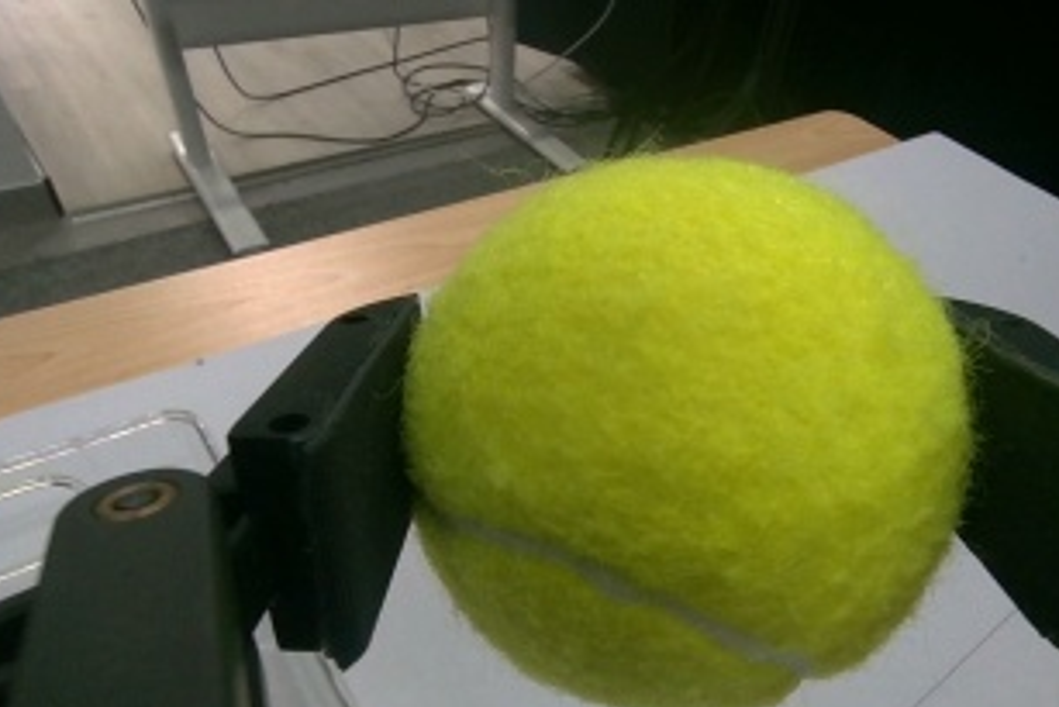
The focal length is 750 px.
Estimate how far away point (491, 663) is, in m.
0.258
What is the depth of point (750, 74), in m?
1.615
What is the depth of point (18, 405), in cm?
34.2
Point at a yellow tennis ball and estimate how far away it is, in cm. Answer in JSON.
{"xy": [688, 415], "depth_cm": 7.6}
